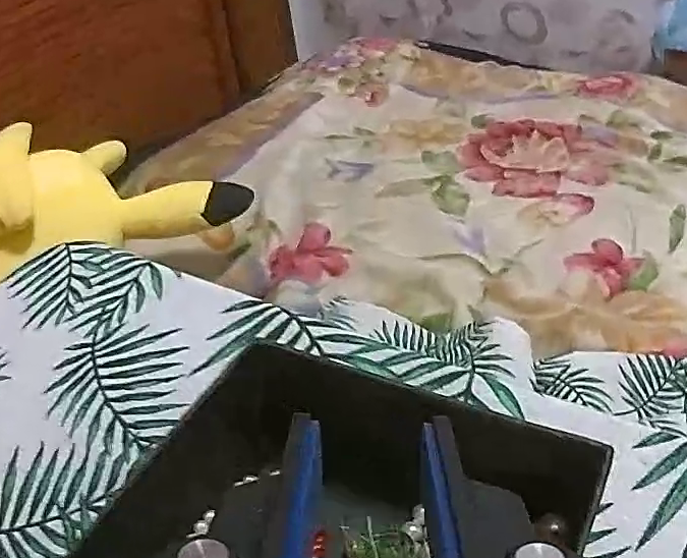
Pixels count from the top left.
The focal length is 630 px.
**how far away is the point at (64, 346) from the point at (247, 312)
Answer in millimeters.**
around 109 mm

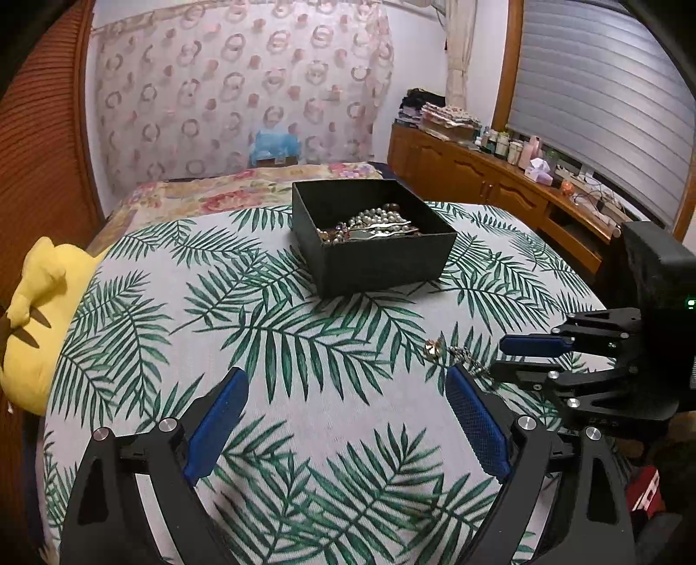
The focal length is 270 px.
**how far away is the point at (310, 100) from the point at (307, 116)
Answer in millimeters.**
around 136 mm

